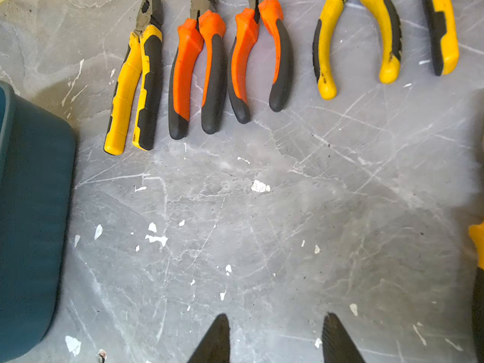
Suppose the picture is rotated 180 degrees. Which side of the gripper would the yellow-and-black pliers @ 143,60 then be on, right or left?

Right

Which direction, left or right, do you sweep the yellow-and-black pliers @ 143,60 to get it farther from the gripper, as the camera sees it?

Left

